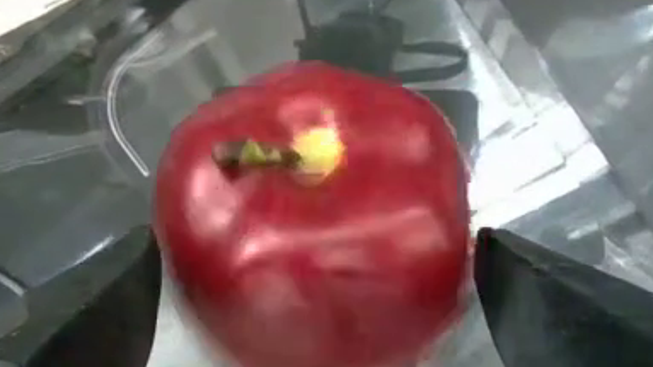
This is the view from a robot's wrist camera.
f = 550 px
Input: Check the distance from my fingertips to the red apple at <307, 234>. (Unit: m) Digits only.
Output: 0.019
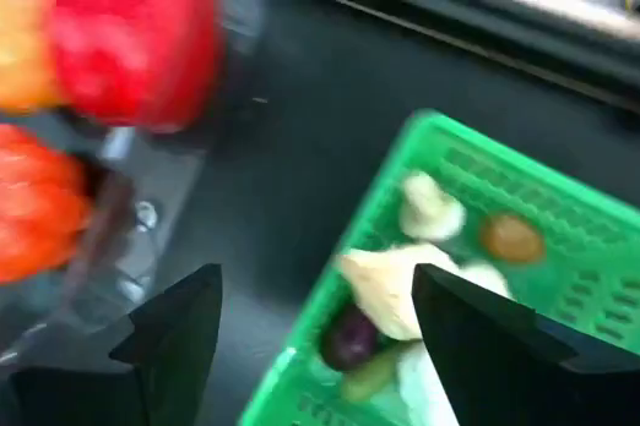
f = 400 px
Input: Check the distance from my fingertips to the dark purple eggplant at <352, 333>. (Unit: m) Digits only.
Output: 0.089
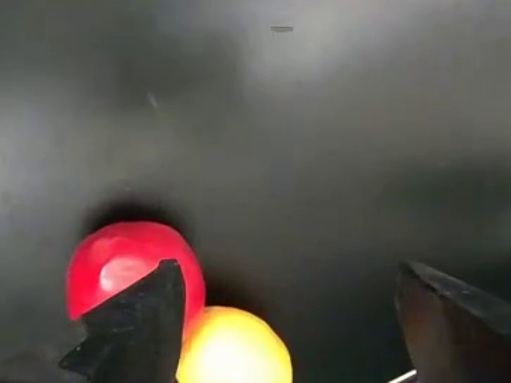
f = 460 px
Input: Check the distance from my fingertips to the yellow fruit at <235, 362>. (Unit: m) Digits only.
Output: 0.154
